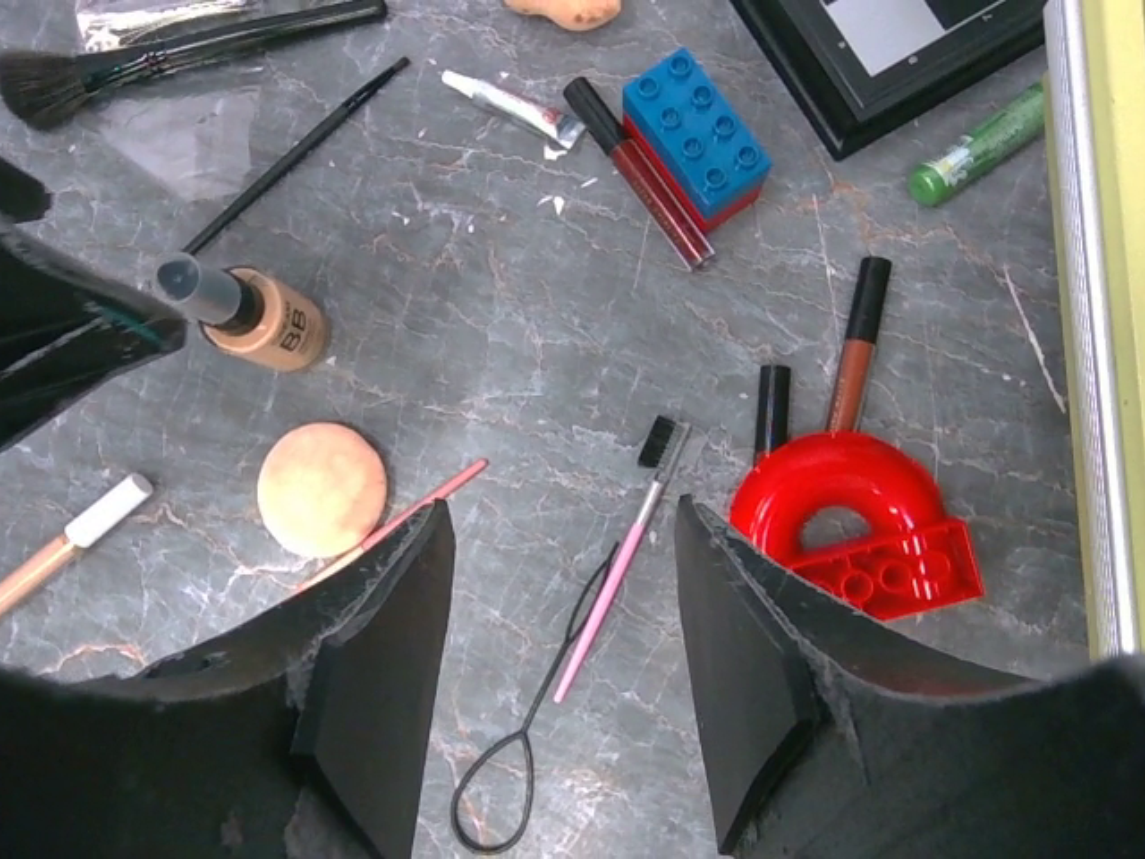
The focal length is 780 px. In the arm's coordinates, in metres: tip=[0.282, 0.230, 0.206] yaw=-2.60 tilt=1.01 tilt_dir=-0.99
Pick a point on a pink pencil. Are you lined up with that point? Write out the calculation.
Pink pencil: pixel (466, 475)
Where the gripper would land if lowered vertically: (597, 525)
Error right in the image ≈ -0.060 m
Error up in the image ≈ 0.023 m
Image right, in the arm's axes = (cos(yaw), sin(yaw)) = (cos(-2.60), sin(-2.60)) = (-0.857, -0.516)
Image up, in the arm's axes = (-sin(yaw), cos(yaw)) = (0.516, -0.857)
Move = error right * image right + error up * image up = -0.060 * (-0.857, -0.516) + 0.023 * (0.516, -0.857) = (0.063, 0.011) m
Target = tip + move = (0.282, 0.230) + (0.063, 0.011) = (0.345, 0.241) m
Distance to move = sqrt(0.063^2 + 0.011^2) = 0.064 m
Lined up (within 0.02 m)? 0.064 >= 0.02, so no
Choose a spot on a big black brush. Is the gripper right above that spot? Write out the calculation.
Big black brush: pixel (50, 85)
Where the gripper would land if lowered vertically: (597, 525)
Error right in the image ≈ -0.261 m
Error up in the image ≈ 0.211 m
Image right, in the arm's axes = (cos(yaw), sin(yaw)) = (cos(-2.60), sin(-2.60)) = (-0.857, -0.516)
Image up, in the arm's axes = (-sin(yaw), cos(yaw)) = (0.516, -0.857)
Move = error right * image right + error up * image up = -0.261 * (-0.857, -0.516) + 0.211 * (0.516, -0.857) = (0.333, -0.046) m
Target = tip + move = (0.282, 0.230) + (0.333, -0.046) = (0.615, 0.184) m
Distance to move = sqrt(0.333^2 + (-0.046)^2) = 0.336 m
Lined up (within 0.02 m)? 0.336 >= 0.02, so no
